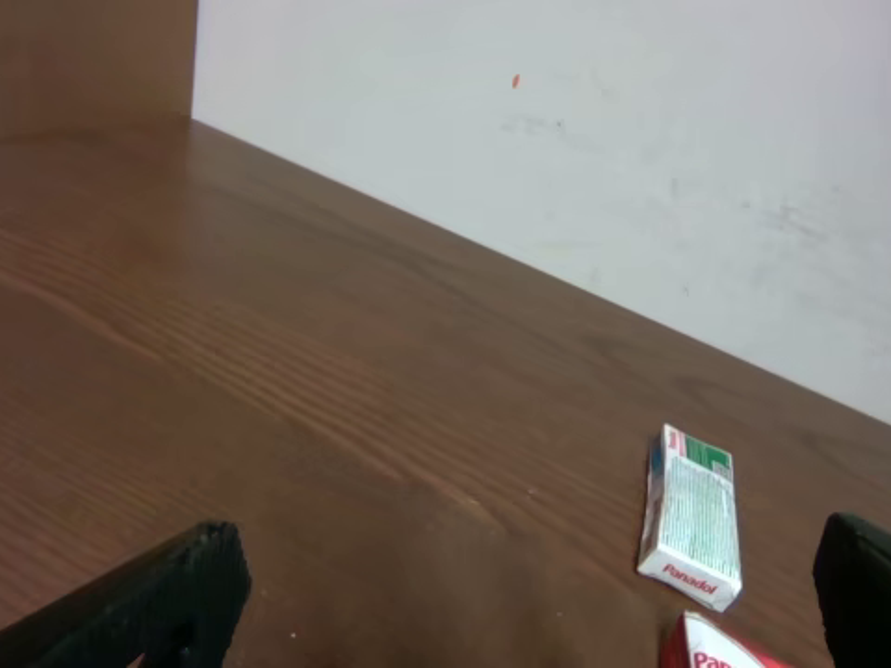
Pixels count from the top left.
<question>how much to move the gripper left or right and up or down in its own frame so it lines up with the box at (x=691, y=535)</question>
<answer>right: 9.5 cm, down: 16.7 cm</answer>
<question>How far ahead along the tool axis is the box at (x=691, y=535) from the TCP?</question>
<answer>17.3 cm</answer>
